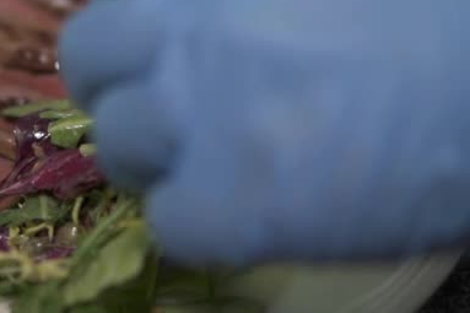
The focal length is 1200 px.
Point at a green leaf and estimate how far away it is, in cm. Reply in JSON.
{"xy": [109, 265], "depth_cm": 32.0}
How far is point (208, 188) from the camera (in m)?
0.255
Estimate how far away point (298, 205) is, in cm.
25.1
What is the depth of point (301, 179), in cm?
25.0
